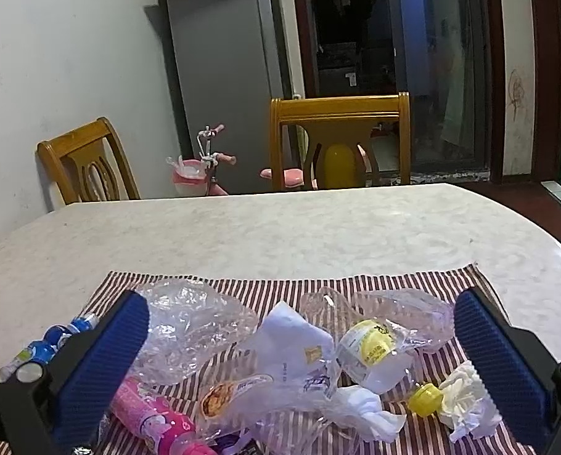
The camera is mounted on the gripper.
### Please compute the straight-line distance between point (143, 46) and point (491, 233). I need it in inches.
Approximately 70.5in.

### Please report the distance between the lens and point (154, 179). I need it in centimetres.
The camera is 183.5cm from point (154, 179).

